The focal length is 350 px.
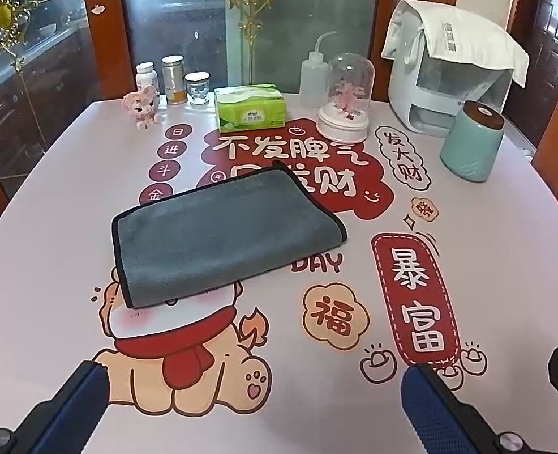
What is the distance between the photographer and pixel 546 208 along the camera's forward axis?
601 millimetres

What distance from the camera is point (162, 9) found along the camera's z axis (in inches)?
27.00

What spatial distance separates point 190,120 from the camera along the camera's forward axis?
0.711 metres

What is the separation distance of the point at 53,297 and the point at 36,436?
16.21 inches

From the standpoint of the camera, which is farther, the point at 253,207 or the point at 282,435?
the point at 253,207

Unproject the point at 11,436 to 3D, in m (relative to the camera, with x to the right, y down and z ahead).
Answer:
(-0.065, 0.049, 0.054)

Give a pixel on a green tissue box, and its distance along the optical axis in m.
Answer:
(250, 108), 0.647 m

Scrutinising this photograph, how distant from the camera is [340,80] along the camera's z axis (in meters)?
0.623

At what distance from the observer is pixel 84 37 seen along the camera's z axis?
0.742 metres

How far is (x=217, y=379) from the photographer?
337 mm

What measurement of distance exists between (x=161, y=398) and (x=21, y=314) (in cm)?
23.8

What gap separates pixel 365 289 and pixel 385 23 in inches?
25.91

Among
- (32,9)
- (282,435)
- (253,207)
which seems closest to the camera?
(282,435)

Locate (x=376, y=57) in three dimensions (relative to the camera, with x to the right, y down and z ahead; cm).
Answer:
(24.8, -43.0, 78.4)

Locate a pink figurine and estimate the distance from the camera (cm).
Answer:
[143,108], 66.0 cm

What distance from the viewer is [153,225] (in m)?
0.471

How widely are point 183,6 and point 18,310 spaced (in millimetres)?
725

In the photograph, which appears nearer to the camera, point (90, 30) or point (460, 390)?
point (460, 390)

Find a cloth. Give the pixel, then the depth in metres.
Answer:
(465, 37), 0.554 metres

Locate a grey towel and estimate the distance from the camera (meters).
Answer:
(222, 236), 0.460 meters

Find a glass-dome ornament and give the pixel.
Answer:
[345,100]

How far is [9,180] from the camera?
3.457 ft

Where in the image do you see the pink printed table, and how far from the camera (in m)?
(253, 449), 0.287 m
